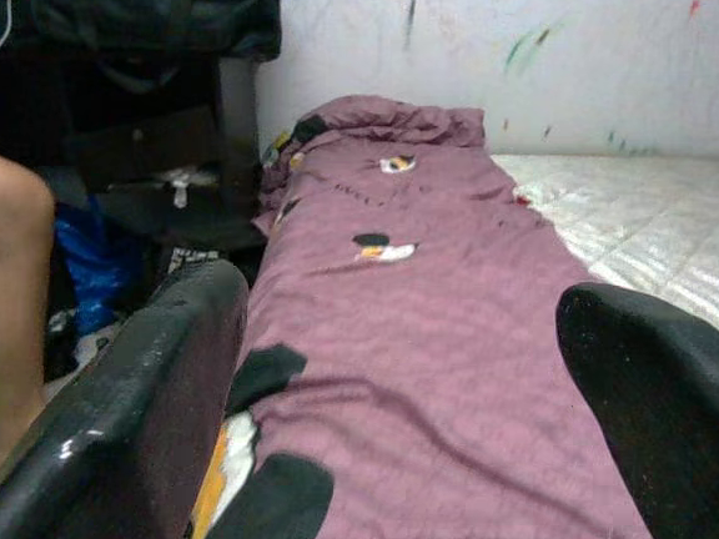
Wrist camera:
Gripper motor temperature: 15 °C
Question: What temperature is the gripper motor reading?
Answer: 15 °C

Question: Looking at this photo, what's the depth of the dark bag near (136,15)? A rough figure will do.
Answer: Approx. 0.88 meters.

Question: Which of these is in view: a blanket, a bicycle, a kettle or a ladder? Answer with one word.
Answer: Blanket

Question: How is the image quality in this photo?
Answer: Grainy and a bit soft

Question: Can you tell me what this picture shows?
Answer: Two black gripper fingers are in front of a purple blanket with cartoon-like patterns laid out on a bed, with a marked white wall behind and dark clutter to the left.

